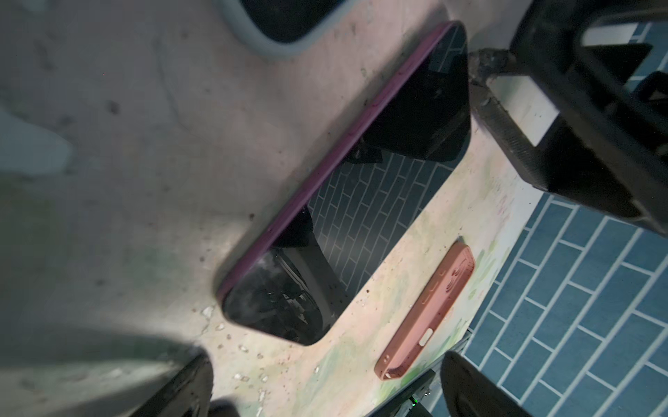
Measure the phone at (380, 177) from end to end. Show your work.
Actual size ≈ 13.9 cm
Opposite edges: (255, 329), (467, 74)
Size in the image = √((467 - 255)² + (329 - 74)²) = 332 px
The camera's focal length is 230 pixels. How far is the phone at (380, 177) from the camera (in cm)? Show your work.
Depth = focal length · actual size / size in the image = 230 · 13.9 / 332 = 9.6 cm
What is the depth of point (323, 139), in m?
0.088
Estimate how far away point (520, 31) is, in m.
0.065
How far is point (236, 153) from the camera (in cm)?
7.1
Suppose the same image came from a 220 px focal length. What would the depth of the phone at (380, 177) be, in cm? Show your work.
Depth = focal length · actual size / size in the image = 220 · 13.9 / 332 = 9.2 cm
